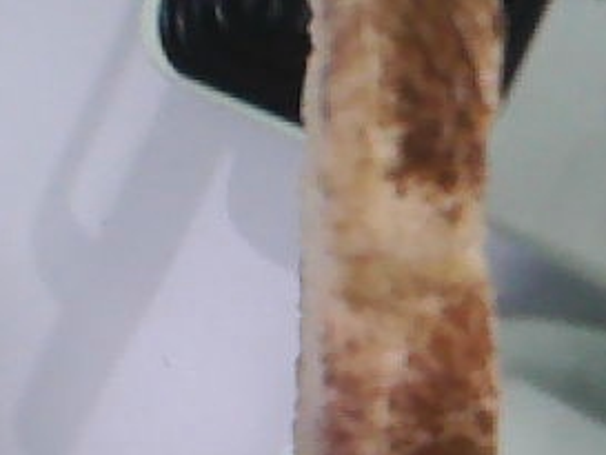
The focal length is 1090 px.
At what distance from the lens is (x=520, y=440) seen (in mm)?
308

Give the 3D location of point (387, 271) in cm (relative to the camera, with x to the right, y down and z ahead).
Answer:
(0.7, 0.4, 9.5)

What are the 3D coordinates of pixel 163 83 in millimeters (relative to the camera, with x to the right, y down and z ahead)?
(-56, -58, 447)

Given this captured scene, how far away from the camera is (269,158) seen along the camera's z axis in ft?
1.32

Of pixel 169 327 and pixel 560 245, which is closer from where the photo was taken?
pixel 560 245

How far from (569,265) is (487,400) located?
17.2cm

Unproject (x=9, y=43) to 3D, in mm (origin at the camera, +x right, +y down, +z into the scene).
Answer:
(-133, -84, 513)

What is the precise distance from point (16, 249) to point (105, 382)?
86 mm

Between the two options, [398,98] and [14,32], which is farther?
[14,32]

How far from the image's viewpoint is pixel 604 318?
1.006 ft

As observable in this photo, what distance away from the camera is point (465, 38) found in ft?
0.31

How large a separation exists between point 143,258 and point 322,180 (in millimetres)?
337

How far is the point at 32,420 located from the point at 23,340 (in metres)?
0.04

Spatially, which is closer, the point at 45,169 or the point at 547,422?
the point at 547,422

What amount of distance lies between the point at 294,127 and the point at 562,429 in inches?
4.55

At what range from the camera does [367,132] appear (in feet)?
0.31

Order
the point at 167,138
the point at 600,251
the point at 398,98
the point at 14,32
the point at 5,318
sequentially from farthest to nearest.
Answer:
the point at 14,32 → the point at 5,318 → the point at 167,138 → the point at 600,251 → the point at 398,98

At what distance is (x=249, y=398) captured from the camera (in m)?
0.38

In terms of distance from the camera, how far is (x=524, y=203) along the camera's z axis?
269mm

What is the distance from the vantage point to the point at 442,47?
94mm

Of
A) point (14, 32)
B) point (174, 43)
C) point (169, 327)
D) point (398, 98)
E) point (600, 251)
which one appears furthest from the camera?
point (14, 32)

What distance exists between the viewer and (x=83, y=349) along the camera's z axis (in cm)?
43.4
